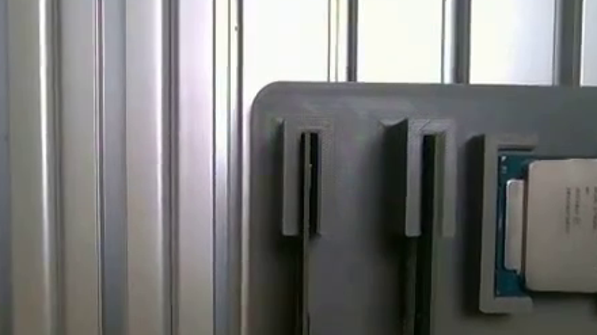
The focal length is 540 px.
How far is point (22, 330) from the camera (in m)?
0.186
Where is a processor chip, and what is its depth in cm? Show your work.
Position in the image: (584, 204)
Edges: (581, 292), (585, 159)
Apparent size = sqrt((585 - 581)^2 + (292 - 159)^2) = 133 px
True size: about 4.2 cm
Depth = focal length * true size / apparent size = 540 * 4.2 / 133 = 17.1 cm
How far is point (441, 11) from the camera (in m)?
0.184
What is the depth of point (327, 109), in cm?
17.8
